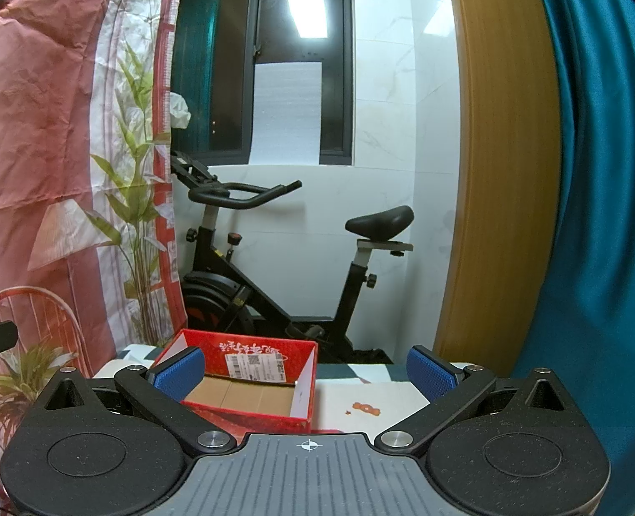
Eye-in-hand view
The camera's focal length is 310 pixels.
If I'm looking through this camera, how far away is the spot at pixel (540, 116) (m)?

0.61

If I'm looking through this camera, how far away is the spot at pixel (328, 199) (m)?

1.32

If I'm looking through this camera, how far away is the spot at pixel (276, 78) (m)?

1.32

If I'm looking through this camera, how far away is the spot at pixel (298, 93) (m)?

1.33

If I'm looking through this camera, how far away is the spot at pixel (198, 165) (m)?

1.12

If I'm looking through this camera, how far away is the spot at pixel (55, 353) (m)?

0.46

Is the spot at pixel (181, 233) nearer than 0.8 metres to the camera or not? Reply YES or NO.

NO.

